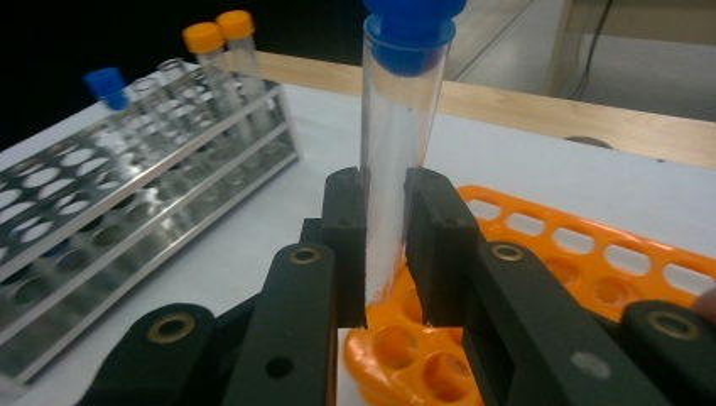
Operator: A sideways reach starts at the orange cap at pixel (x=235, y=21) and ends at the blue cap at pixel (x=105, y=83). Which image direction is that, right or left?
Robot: Left.
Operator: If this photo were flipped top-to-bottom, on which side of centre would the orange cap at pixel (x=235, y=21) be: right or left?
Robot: Left.
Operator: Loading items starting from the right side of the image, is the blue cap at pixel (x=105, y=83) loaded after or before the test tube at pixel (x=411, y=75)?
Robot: After.
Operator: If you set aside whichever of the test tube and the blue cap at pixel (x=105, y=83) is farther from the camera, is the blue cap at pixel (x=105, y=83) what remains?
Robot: No.
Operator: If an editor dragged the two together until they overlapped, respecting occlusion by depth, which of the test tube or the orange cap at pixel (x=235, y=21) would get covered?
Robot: The orange cap.
